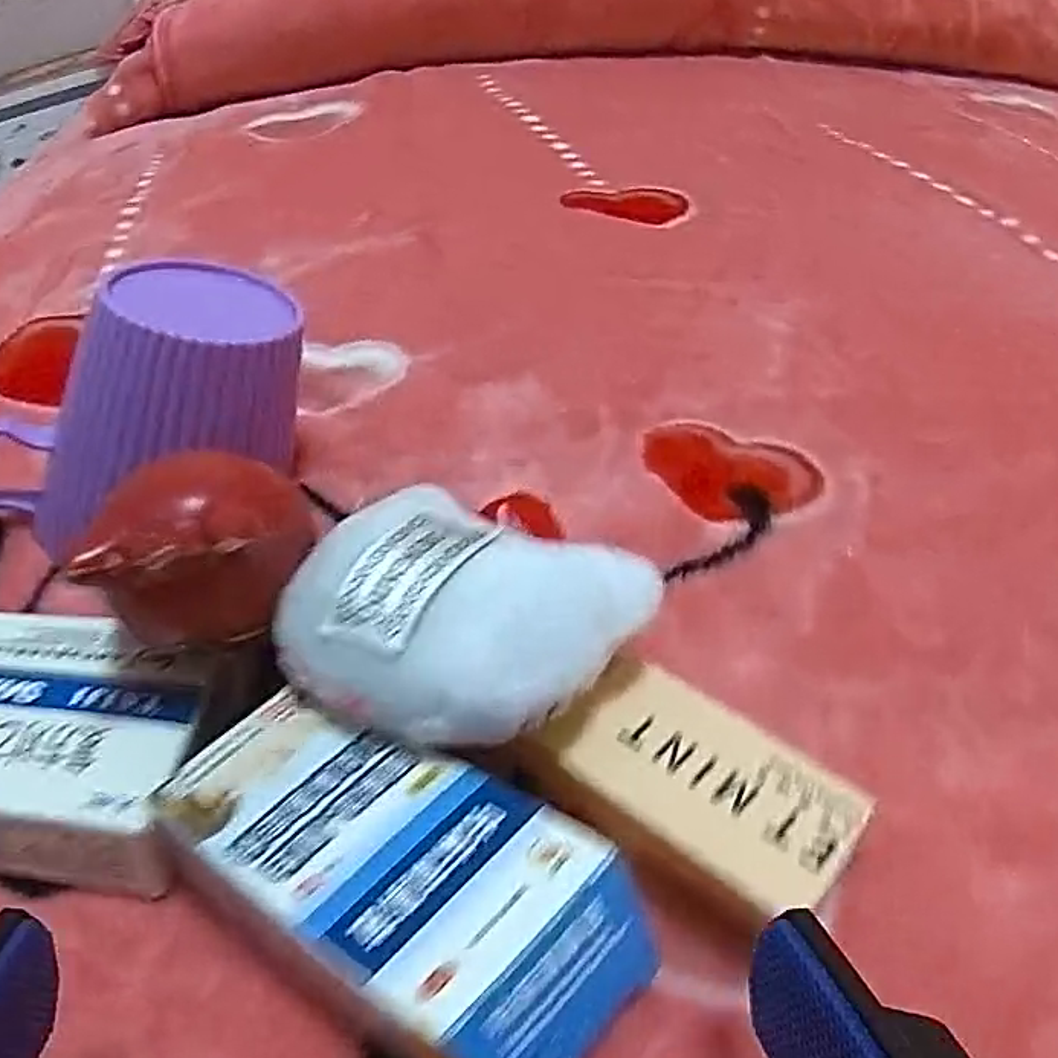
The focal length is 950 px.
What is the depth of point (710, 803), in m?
0.137
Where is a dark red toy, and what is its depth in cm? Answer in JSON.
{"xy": [197, 542], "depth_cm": 15.4}
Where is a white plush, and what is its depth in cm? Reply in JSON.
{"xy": [466, 611], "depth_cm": 13.8}
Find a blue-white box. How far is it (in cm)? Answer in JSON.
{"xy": [409, 887], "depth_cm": 12.8}
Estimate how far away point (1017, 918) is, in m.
0.130
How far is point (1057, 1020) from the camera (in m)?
0.116
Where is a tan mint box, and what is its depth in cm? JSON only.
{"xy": [703, 794], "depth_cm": 13.8}
